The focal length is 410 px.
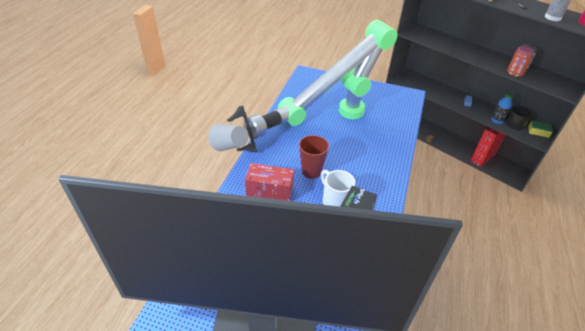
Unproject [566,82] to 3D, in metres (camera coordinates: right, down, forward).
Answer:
(1.210, -0.368, 1.810)

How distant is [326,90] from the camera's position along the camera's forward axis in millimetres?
1339

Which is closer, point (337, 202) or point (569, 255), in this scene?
point (337, 202)

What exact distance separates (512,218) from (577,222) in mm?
308

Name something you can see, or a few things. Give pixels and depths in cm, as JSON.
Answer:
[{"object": "cup", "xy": [312, 161], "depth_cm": 116.1}, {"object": "box", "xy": [269, 182], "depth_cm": 111.2}, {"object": "mug", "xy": [336, 183], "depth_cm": 116.8}]

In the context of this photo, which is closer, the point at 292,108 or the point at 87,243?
the point at 292,108

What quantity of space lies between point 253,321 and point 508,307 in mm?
1268

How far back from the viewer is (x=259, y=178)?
1120 mm

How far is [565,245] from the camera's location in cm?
185.2

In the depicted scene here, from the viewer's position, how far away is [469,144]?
2.320 m

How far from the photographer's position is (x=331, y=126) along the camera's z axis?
1404mm

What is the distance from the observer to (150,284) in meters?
0.738

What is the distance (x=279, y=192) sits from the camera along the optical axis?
44.48 inches

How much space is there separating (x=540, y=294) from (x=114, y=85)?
2.592 meters

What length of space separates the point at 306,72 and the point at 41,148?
1.538 meters

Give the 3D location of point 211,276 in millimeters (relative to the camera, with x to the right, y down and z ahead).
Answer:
(-137, 187, 690)

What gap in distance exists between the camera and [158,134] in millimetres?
2311

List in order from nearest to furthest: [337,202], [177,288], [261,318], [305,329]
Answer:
[177,288]
[261,318]
[305,329]
[337,202]
